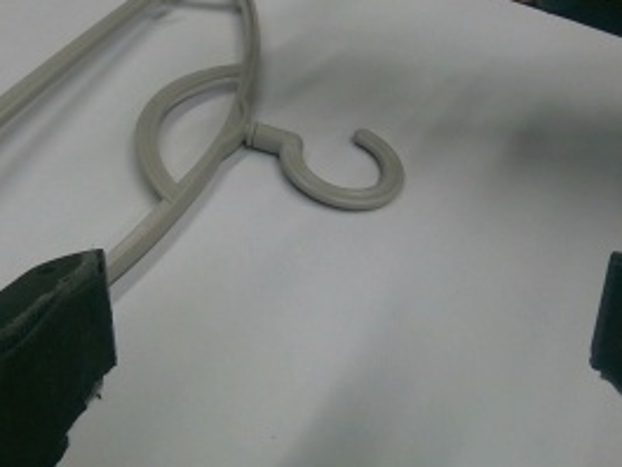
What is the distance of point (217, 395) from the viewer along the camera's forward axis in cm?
17.6

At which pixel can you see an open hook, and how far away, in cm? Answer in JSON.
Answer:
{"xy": [343, 172], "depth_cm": 27.0}

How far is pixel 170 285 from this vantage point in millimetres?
204

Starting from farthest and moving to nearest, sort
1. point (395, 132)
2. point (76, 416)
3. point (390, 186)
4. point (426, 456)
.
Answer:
point (395, 132) → point (390, 186) → point (426, 456) → point (76, 416)

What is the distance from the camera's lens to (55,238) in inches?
8.32

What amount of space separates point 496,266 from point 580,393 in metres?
0.065

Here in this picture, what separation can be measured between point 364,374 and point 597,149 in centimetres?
23.7

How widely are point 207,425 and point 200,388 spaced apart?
14 millimetres

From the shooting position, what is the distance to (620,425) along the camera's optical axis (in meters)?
0.193

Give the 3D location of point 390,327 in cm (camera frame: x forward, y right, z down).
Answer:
(20.7, 3.2, 3.8)

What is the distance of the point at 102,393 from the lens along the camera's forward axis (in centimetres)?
17.0

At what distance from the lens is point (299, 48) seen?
0.354 m

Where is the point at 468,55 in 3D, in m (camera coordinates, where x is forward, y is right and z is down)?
(0.388, 0.119, -0.135)

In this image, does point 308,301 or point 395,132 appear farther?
point 395,132

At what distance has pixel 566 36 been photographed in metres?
0.444

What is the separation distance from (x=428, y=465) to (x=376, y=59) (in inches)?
10.83

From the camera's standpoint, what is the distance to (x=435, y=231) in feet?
0.820

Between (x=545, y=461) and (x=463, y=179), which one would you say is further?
(x=463, y=179)
